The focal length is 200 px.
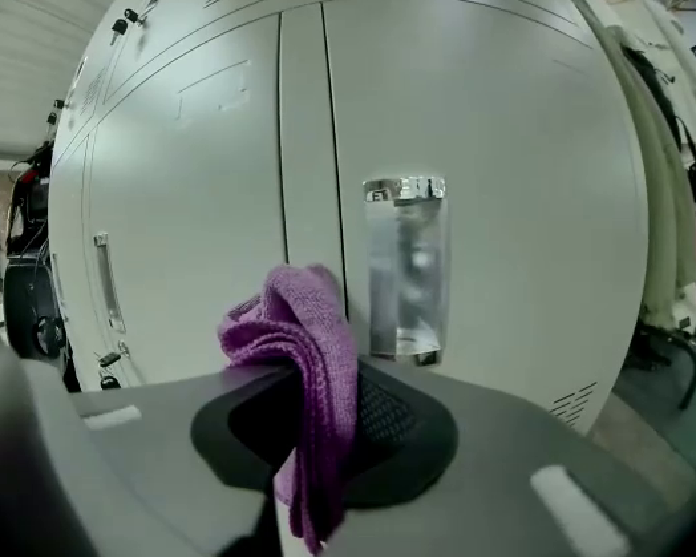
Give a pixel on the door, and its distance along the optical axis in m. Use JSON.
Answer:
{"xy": [510, 161], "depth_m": 0.084}

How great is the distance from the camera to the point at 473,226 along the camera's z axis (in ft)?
0.312

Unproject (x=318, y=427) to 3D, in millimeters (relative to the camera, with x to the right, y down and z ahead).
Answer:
(-13, 68, 81)

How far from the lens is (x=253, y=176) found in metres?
0.098

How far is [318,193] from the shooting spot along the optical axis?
98 mm

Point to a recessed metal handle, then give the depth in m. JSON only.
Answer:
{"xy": [405, 269], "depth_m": 0.103}

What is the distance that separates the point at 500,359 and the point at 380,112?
0.538 feet

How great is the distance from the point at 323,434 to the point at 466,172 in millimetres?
146

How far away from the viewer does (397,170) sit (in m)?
0.092

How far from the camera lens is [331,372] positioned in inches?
3.31

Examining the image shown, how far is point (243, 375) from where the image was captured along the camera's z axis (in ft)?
0.256

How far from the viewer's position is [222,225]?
0.106 m

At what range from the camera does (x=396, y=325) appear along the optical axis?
0.111m

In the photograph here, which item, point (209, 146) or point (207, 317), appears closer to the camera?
point (209, 146)

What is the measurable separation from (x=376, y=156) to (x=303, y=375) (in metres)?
0.112

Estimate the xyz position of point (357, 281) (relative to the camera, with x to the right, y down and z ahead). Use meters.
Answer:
(0.005, 0.001, 0.107)

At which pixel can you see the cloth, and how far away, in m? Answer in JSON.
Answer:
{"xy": [306, 352], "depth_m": 0.088}

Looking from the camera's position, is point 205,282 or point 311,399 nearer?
point 311,399

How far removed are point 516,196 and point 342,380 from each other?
13.1 cm

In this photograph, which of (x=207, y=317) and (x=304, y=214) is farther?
(x=207, y=317)
